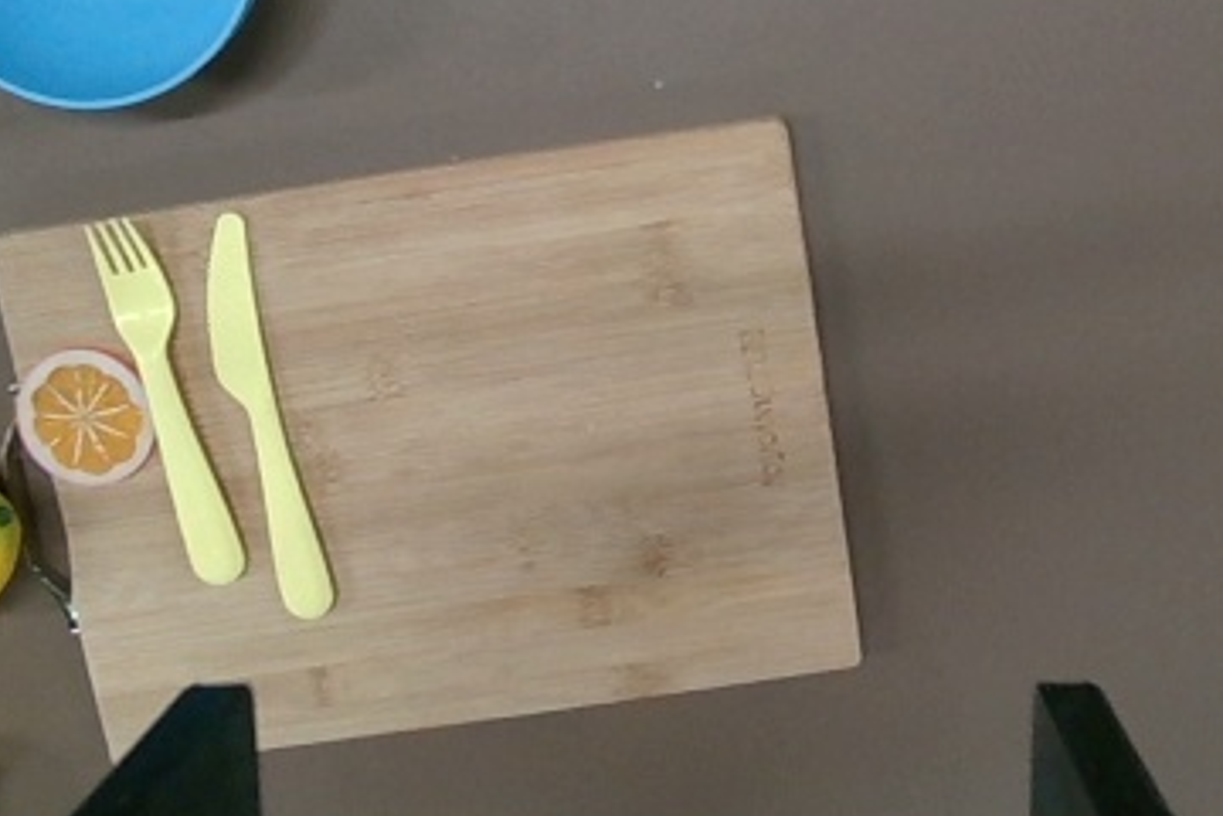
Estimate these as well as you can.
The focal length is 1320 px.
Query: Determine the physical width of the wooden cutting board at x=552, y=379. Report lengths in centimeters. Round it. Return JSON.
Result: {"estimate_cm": 32}
